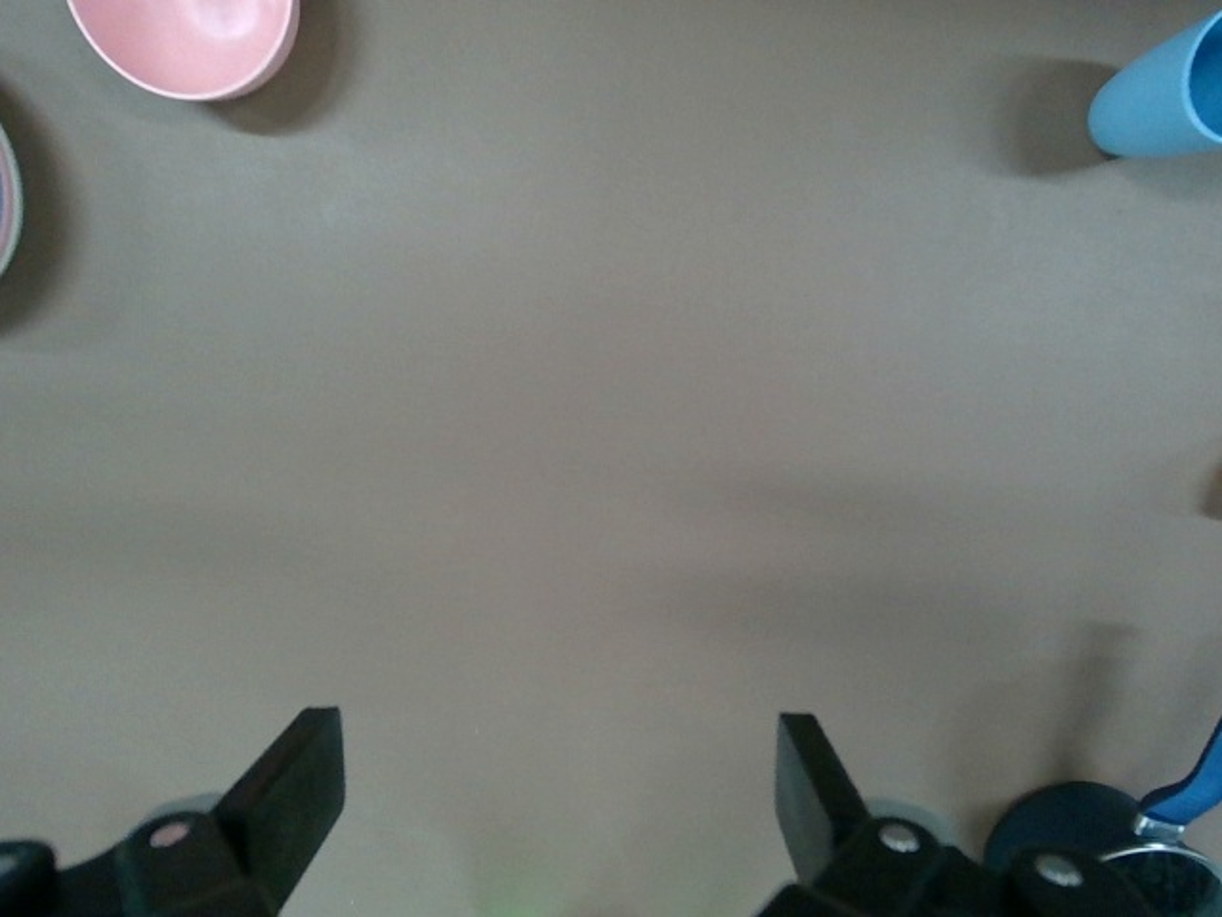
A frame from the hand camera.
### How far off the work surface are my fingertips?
Approximately 15.9 inches.

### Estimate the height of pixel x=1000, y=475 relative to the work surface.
Approximately 0.0 inches.

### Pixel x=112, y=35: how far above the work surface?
Approximately 1.4 inches.

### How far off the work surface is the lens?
Approximately 21.6 inches.

